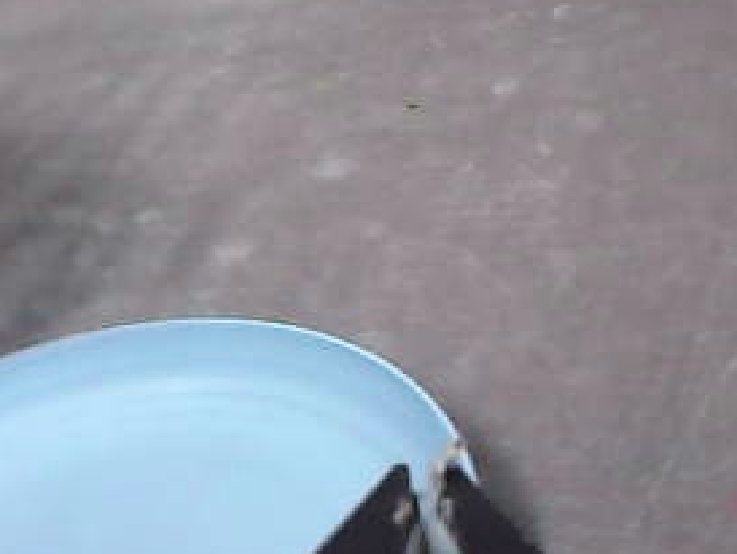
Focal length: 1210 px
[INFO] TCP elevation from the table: 0.125 m.
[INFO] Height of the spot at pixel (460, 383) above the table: 0.000 m.
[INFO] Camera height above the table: 0.217 m.
